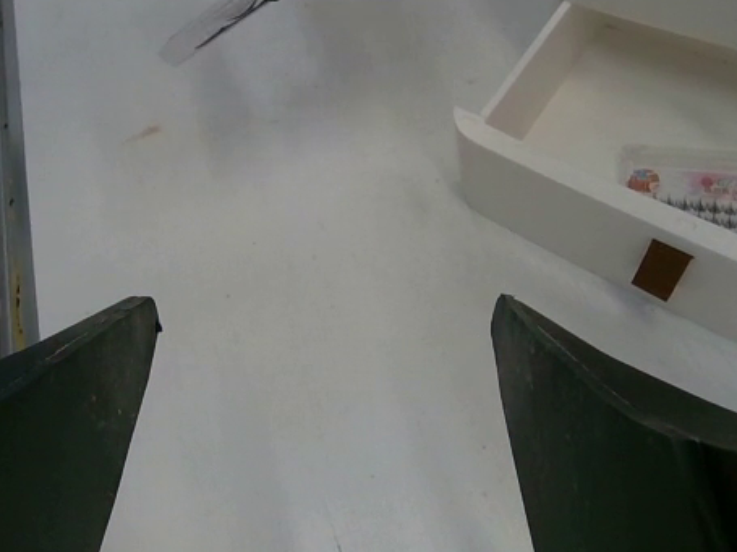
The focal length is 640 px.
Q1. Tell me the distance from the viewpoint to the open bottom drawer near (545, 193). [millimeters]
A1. About 341 millimeters from the camera.

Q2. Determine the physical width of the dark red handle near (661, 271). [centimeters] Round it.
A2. Approximately 2 centimeters.

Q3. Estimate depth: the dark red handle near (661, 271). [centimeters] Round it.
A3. 32 centimeters, roughly.

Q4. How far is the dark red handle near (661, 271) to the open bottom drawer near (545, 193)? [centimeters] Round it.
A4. About 7 centimeters apart.

